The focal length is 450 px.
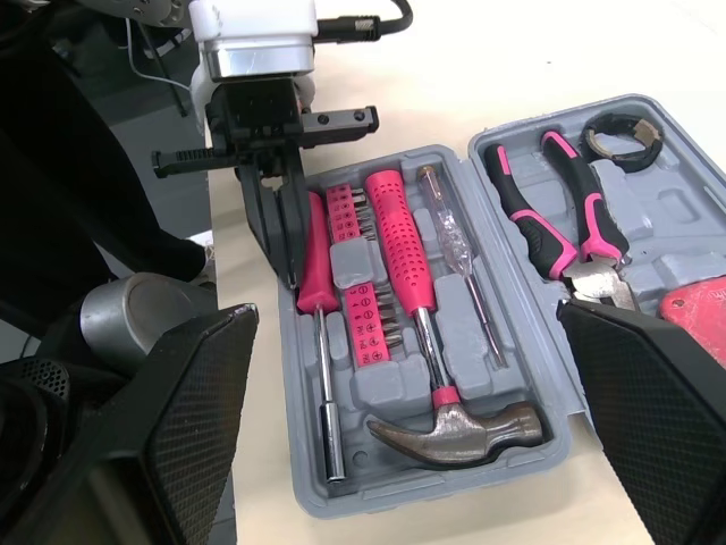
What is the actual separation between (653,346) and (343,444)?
6.25 inches

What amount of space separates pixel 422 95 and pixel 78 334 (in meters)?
0.326

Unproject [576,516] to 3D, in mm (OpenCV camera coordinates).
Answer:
(85, 98, 178)

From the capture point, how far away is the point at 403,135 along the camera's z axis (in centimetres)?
32.2

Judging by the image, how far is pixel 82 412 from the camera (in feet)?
0.893

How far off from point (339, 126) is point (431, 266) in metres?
0.088

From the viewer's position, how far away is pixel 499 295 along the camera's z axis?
0.726ft

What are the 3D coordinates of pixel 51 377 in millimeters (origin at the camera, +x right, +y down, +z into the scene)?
(-198, 67, 279)

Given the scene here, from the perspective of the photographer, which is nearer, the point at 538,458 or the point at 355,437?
the point at 538,458

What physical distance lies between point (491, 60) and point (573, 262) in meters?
0.208

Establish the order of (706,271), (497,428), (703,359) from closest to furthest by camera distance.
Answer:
(703,359) → (497,428) → (706,271)

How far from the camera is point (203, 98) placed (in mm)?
227

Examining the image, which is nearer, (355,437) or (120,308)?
(355,437)

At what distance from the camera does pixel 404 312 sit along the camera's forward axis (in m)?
0.232

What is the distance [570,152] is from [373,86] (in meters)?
0.169

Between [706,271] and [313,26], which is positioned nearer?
[313,26]

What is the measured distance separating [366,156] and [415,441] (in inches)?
7.82

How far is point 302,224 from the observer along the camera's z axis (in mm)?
231

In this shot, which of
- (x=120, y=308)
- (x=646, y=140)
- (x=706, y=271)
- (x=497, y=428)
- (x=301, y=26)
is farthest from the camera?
(x=120, y=308)

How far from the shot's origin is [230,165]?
239mm

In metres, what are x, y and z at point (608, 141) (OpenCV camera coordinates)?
(0.149, -0.080, 0.274)

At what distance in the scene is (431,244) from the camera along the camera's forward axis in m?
0.252

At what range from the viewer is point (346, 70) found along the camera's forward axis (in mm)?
378
